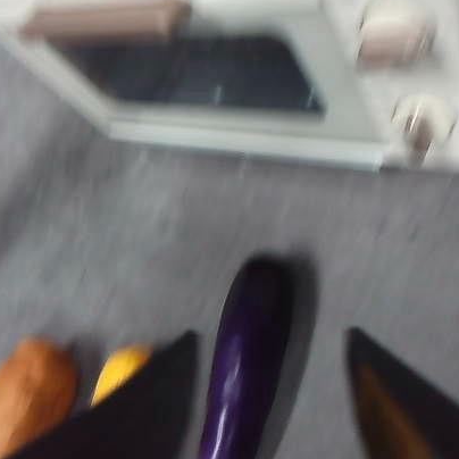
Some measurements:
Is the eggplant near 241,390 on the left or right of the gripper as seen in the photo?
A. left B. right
A
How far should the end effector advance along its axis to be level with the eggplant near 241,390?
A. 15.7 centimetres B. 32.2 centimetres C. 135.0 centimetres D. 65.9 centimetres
A
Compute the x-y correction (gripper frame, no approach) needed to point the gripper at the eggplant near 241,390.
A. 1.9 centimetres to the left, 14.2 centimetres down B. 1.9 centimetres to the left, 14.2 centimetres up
A
